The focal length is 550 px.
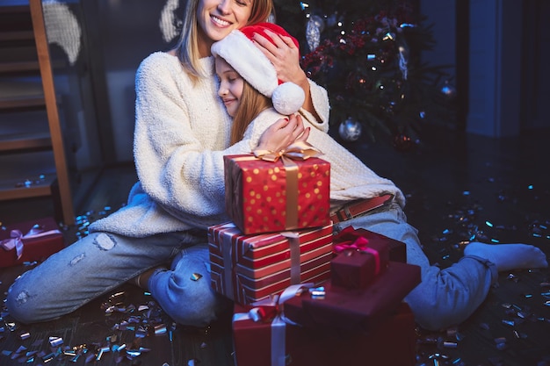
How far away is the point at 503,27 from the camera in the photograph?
371 centimetres

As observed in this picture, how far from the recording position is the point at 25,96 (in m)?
2.48

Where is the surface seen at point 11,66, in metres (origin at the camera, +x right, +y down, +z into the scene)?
(-1.18, -0.52, 2.45)

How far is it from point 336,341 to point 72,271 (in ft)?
2.44

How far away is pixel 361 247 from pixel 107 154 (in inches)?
112

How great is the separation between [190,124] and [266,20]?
0.38 m

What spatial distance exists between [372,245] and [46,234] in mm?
1309

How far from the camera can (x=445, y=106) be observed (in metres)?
3.37

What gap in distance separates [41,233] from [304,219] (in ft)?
3.93

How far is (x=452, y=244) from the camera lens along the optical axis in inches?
70.6

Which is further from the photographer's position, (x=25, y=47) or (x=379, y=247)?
(x=25, y=47)

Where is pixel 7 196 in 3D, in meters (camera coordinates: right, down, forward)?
(-1.17, 0.06, 2.38)

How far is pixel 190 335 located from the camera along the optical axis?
1.30m

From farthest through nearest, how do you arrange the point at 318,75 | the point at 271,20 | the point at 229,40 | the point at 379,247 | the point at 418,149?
the point at 418,149 → the point at 318,75 → the point at 271,20 → the point at 229,40 → the point at 379,247

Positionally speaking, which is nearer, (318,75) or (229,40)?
(229,40)

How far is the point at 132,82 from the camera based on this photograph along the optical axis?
3.57 metres

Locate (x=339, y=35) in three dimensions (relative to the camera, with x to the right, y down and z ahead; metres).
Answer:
(0.33, -0.74, 2.76)

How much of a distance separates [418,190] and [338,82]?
0.72 metres

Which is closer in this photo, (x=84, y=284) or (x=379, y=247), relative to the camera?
(x=379, y=247)

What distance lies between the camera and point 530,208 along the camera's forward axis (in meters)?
2.13

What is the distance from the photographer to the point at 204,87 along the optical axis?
1.47 m

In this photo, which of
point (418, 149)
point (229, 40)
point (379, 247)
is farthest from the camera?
point (418, 149)

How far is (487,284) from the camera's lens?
1358 mm
